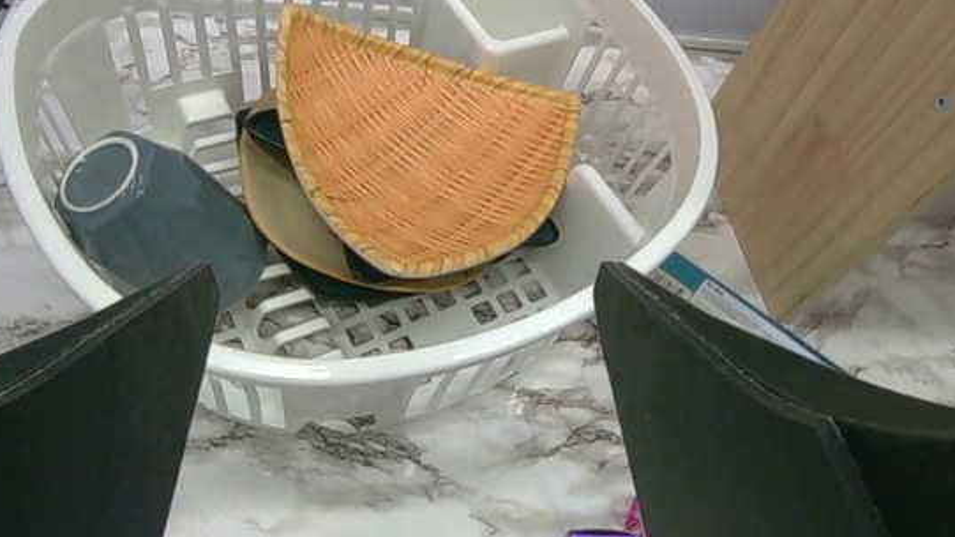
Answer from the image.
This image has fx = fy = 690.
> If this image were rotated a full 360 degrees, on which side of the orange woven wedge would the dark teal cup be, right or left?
left
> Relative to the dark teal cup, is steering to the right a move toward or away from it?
away from
